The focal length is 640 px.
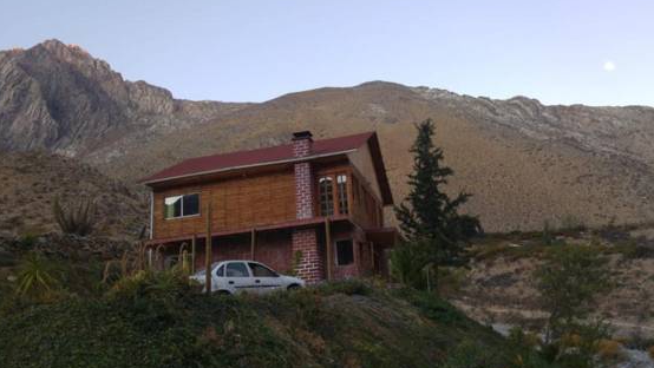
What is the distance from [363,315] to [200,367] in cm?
559

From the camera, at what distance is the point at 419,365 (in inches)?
468

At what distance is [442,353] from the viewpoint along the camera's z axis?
1349 centimetres

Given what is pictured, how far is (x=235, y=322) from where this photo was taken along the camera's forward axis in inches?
371

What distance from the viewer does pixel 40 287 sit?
1038cm

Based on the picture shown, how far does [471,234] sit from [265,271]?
2571 cm

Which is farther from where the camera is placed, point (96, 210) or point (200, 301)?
point (96, 210)

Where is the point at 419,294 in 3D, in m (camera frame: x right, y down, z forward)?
(2.65, 3.15, 18.23)

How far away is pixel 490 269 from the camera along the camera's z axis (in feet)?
151

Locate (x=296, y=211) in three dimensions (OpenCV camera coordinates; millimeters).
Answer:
(-1173, 1083, 24938)

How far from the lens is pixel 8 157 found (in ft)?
171

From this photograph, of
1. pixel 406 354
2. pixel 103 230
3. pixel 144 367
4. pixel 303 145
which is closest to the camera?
pixel 144 367

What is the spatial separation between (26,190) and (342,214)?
2917cm

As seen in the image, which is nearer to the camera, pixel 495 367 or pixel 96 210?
pixel 495 367

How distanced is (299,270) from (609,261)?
2841 cm

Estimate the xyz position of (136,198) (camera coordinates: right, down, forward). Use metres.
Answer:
(-14.65, 1.14, 49.18)

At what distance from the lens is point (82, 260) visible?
86.4 ft

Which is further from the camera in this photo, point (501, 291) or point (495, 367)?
point (501, 291)

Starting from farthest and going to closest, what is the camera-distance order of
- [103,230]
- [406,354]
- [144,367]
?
[103,230], [406,354], [144,367]

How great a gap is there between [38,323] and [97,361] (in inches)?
51.0

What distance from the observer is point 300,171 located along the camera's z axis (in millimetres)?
25240

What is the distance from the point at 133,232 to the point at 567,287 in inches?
990

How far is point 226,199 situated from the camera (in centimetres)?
2640
